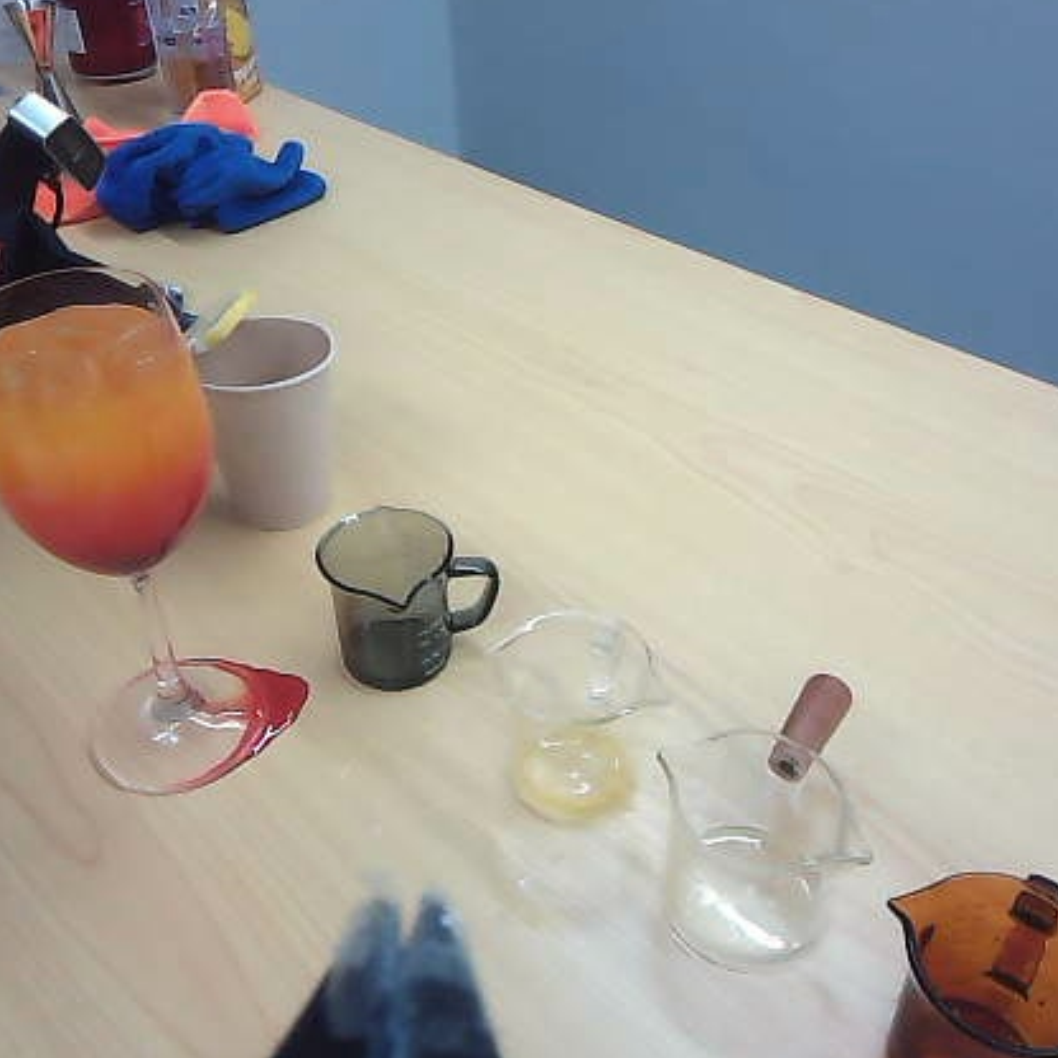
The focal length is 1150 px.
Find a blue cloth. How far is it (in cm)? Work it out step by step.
Position in the image: (204, 174)
Opposite edges: (208, 227), (211, 125)
Span in the image = sqrt((211 - 208)**2 + (227 - 125)**2) = 102 px
True span ~ 7.8 cm
Depth = focal length * true span / span in the image = 1150 * 7.8 / 102 = 87.9 cm
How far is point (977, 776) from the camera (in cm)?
46.8
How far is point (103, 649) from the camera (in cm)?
53.9
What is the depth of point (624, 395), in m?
0.710
